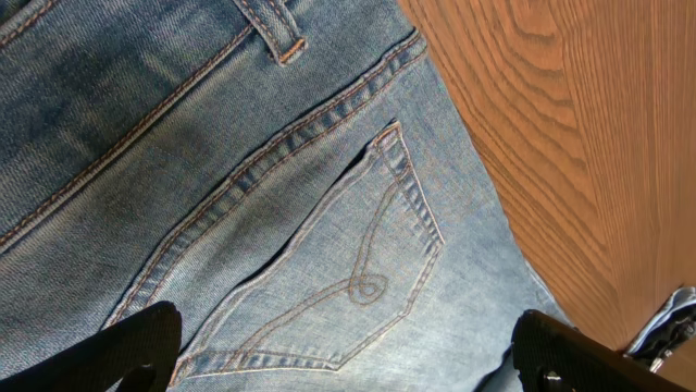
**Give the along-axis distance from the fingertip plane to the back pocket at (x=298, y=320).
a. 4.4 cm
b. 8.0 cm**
b

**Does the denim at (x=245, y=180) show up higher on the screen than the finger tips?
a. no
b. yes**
b

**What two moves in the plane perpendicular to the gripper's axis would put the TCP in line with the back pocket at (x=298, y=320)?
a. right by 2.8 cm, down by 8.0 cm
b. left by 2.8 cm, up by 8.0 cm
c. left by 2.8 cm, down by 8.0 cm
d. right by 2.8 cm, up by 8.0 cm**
c

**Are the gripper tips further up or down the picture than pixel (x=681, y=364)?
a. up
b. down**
a

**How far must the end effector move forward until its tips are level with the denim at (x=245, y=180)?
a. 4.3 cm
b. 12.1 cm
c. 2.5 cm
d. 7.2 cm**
d

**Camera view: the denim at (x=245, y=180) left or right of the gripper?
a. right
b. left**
b

